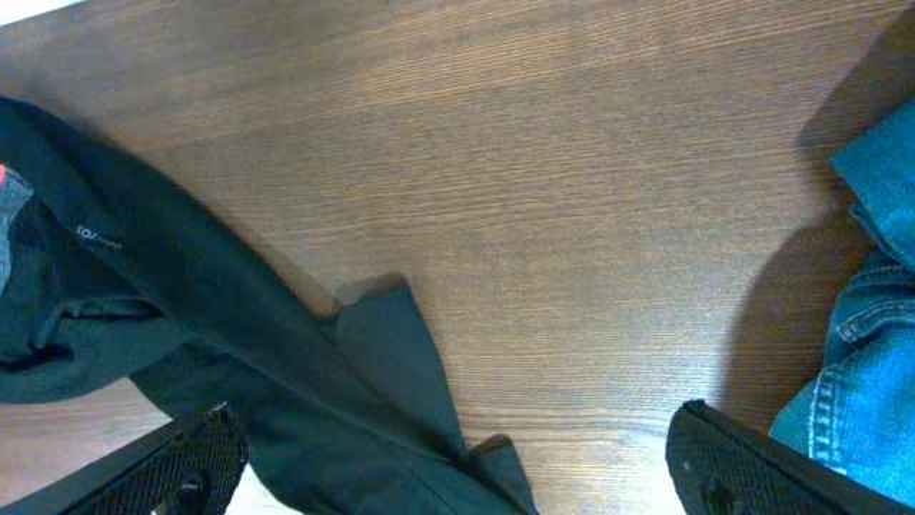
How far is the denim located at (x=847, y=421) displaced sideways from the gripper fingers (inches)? Should be 8.4 inches to the right.
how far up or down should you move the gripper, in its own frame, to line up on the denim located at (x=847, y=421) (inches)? Go 4.5 inches down.
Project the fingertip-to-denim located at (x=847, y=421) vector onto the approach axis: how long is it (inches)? Approximately 4.7 inches.
